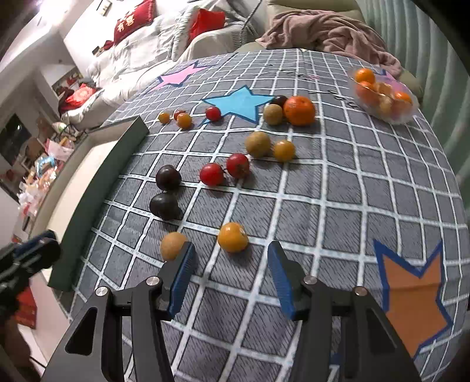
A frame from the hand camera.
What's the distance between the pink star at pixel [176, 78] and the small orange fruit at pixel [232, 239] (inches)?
approx 19.8 inches
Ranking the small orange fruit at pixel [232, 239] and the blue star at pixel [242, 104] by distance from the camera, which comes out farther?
the blue star
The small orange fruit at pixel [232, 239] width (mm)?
Roughly 21 millimetres.
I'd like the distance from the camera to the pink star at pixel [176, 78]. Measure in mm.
It's about 417 millimetres away.
